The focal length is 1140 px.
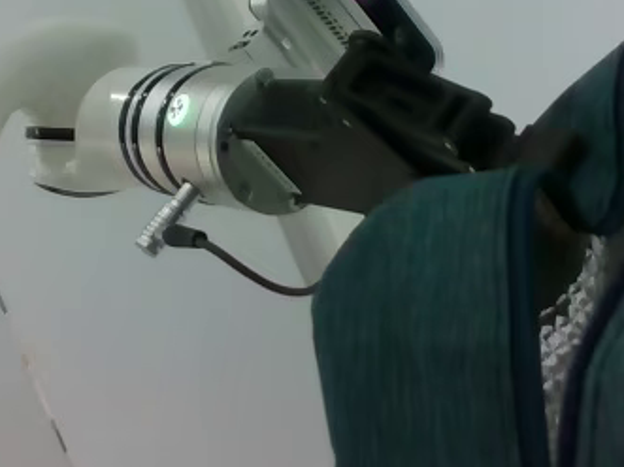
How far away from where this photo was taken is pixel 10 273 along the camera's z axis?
4.595 ft

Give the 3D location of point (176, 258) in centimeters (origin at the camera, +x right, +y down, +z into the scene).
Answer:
(-16.9, 3.2, 142.0)

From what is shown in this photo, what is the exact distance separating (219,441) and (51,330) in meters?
0.25

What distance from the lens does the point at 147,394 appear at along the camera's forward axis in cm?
142.7

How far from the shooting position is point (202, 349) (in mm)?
1431

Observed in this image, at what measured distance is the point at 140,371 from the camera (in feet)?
4.67

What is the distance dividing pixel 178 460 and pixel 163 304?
194mm

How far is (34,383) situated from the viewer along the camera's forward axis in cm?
140.7

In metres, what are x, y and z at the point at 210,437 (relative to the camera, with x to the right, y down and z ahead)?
(-0.127, 0.254, 1.437)

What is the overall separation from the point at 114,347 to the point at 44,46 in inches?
36.13

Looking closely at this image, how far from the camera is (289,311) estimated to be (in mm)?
1438

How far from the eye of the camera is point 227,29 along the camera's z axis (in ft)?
4.45

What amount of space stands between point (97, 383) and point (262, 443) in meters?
0.22

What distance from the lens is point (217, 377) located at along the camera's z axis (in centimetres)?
143.5

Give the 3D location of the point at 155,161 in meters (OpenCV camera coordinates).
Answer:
(-0.066, -0.031, 0.481)

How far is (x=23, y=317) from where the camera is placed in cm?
140.4

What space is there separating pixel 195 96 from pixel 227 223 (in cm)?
97.2
